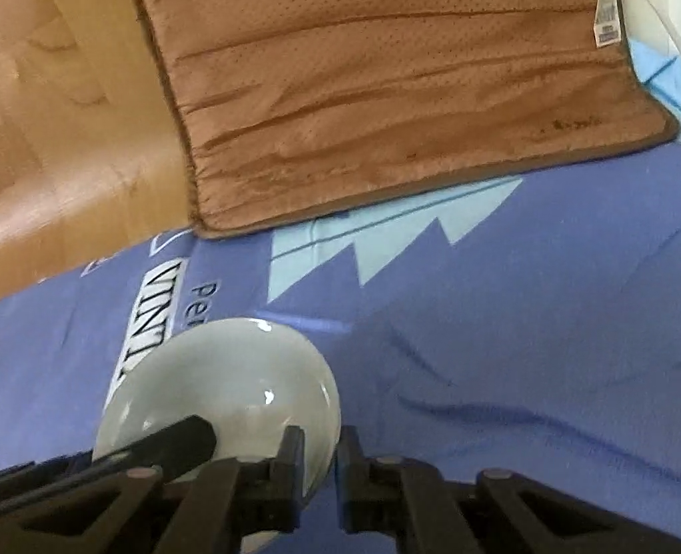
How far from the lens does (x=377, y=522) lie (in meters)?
0.09

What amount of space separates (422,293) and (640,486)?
131 millimetres

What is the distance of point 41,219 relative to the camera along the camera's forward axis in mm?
399

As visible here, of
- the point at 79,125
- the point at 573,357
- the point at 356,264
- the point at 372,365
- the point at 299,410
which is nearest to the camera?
the point at 299,410

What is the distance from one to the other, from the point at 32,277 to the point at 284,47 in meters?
0.31

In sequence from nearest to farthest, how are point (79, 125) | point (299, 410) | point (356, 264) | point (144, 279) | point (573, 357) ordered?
1. point (299, 410)
2. point (573, 357)
3. point (356, 264)
4. point (144, 279)
5. point (79, 125)

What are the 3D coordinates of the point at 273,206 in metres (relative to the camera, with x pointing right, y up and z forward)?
(-0.044, 0.047, 0.327)

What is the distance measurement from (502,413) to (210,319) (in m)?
0.17

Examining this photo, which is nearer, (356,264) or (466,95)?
(356,264)

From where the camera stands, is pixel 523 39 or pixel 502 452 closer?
pixel 502 452

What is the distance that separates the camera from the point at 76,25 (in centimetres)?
30.8

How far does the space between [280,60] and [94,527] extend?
0.34m

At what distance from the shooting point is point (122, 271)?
34.2 cm

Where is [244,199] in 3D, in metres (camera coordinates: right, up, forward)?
(-0.069, 0.057, 0.355)

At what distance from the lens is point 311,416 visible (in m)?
0.15

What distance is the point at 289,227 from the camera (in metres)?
0.32

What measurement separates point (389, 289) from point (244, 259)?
0.10 m

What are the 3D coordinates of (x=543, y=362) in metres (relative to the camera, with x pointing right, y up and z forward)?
(0.080, -0.032, 0.183)

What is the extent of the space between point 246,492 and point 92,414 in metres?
0.19

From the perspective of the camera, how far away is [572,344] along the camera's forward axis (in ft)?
0.61

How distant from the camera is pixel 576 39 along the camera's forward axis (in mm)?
342

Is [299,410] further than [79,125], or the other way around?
[79,125]

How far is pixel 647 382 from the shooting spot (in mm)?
162
